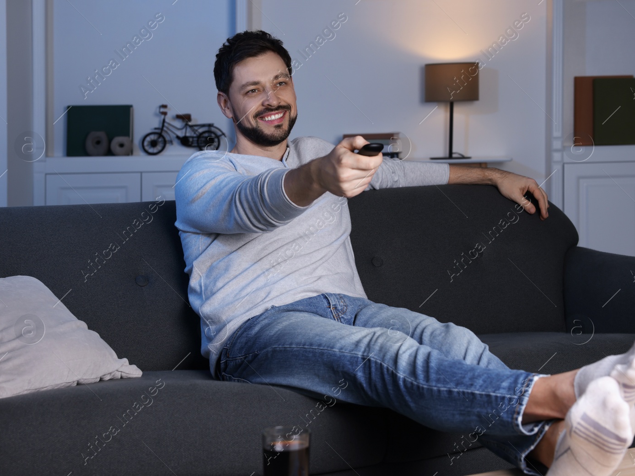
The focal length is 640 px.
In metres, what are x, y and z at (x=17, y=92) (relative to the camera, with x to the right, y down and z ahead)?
(-1.78, -0.87, 3.77)

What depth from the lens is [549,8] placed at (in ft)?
14.5

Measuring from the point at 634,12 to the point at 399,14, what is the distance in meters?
1.59

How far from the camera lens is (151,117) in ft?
14.4

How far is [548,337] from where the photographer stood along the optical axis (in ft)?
5.76

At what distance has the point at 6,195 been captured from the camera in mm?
3593

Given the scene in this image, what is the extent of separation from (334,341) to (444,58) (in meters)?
3.70

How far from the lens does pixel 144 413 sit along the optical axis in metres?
1.20

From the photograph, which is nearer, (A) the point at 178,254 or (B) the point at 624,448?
(B) the point at 624,448

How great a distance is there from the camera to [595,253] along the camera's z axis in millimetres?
2091

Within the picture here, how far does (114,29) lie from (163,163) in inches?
38.2

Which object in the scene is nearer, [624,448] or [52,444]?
[624,448]

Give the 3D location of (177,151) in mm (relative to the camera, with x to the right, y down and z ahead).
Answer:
(-972, -604, 4442)

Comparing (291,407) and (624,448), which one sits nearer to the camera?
(624,448)

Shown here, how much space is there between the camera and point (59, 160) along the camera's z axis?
414 cm

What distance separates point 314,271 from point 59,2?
3.56 meters

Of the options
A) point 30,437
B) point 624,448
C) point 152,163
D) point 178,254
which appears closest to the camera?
point 624,448

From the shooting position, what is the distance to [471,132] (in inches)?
180

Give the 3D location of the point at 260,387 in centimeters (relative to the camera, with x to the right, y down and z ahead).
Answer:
(-11, 30, 129)

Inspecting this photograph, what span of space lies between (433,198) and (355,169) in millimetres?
1078

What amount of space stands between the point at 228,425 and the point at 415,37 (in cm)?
381

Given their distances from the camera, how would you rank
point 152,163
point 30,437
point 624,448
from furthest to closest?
1. point 152,163
2. point 30,437
3. point 624,448

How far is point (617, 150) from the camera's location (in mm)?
4371
